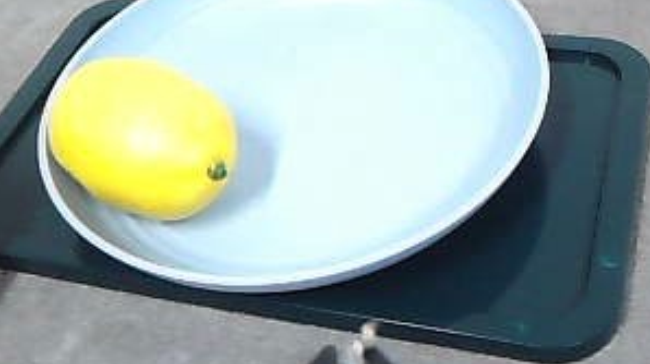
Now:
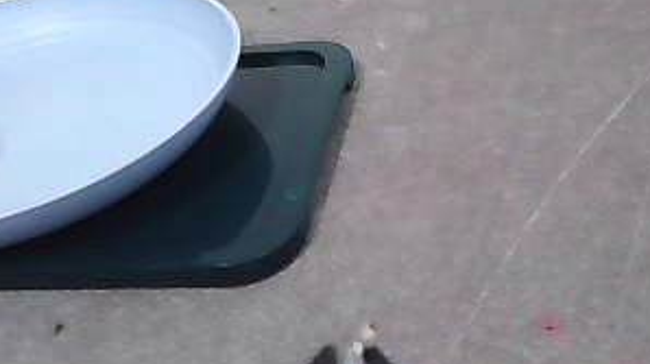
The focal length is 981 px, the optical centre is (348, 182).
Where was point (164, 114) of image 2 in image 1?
[454, 128]
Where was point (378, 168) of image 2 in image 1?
out of view
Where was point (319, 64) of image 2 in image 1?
[614, 74]
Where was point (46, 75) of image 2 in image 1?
[314, 48]
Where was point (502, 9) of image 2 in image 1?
out of view
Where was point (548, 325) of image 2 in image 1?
out of view
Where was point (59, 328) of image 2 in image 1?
out of view
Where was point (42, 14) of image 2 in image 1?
out of view
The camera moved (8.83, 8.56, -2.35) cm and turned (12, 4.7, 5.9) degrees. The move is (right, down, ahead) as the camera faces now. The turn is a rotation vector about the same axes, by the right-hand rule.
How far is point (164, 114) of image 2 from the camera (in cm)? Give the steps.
Same point in image 1: (454, 128)
Lens distortion: small
Without the rotation = (454, 128) rotated by (-12, -4.7, -5.9) degrees = (378, 328)
Disparity in x = 378 - 164 = 214 px
Pixels from centre = 378 - 348 = 30 px
Depth = (focal length * move right - pixels from centre * move ahead) / disparity = (981 * 8.83 - 30 * (-2.35)) / 214 = (8662.23 - (-70.5)) / 214 = 8732.73 / 214 = 40.8 cm
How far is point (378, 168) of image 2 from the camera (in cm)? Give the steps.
Same point in image 1: out of view, so can't triangulate
Depth: about 38.0 cm
